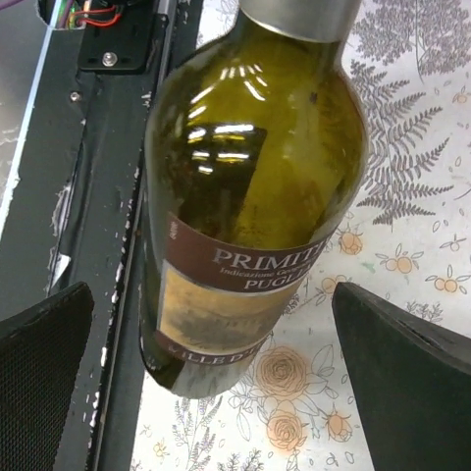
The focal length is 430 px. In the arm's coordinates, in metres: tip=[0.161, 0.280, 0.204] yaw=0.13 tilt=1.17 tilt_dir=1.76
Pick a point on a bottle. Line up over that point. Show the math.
Bottle: at (256, 137)
Where the gripper would land: (213, 292)
Error right in the image ≈ 0.018 m
Error up in the image ≈ 0.033 m
Image right, in the arm's axes = (cos(yaw), sin(yaw)) = (cos(0.13), sin(0.13)) = (0.992, 0.130)
Image up, in the arm's axes = (-sin(yaw), cos(yaw)) = (-0.130, 0.992)
Move = error right × image right + error up × image up = 0.018 × (0.992, 0.130) + 0.033 × (-0.130, 0.992) = (0.014, 0.035) m
New position = tip + move = (0.161, 0.280) + (0.014, 0.035) = (0.175, 0.315) m
Distance to move = √(0.014² + 0.035²) = 0.038 m
Lined up before the move (within 0.02 m)? 0.038 ≥ 0.02, so no
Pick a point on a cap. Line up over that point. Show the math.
Cap: at (311, 20)
Where the gripper would land: (213, 292)
Error right in the image ≈ 0.033 m
Error up in the image ≈ 0.051 m
Image right, in the arm's axes = (cos(yaw), sin(yaw)) = (cos(0.13), sin(0.13)) = (0.992, 0.130)
Image up, in the arm's axes = (-sin(yaw), cos(yaw)) = (-0.130, 0.992)
Move = error right × image right + error up × image up = 0.033 × (0.992, 0.130) + 0.051 × (-0.130, 0.992) = (0.026, 0.055) m
New position = tip + move = (0.161, 0.280) + (0.026, 0.055) = (0.187, 0.335) m
Distance to move = √(0.026² + 0.055²) = 0.061 m
Lined up before the move (within 0.02 m)? 0.061 ≥ 0.02, so no
